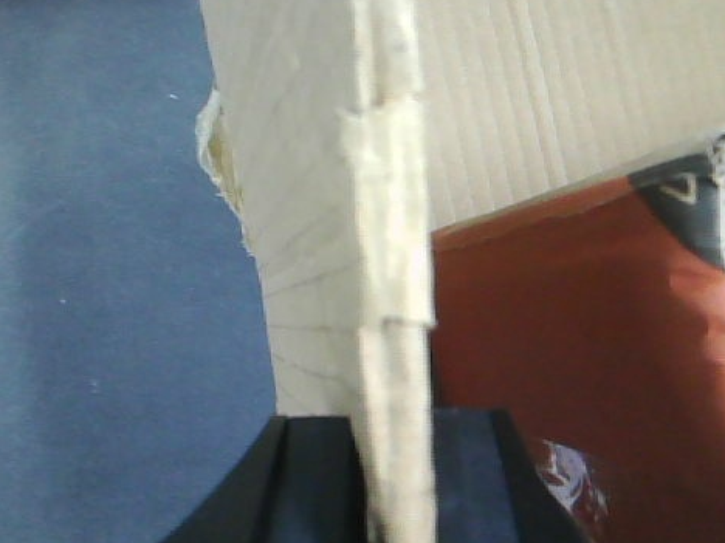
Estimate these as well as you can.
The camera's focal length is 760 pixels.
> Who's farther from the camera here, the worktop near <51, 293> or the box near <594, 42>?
the worktop
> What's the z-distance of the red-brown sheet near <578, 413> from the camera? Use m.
0.177 m
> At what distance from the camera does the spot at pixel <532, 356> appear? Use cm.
18.5 cm
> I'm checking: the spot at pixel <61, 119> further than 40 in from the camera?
nope
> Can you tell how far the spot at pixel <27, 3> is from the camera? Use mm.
724 mm
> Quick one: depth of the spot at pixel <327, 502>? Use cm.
8.6 cm
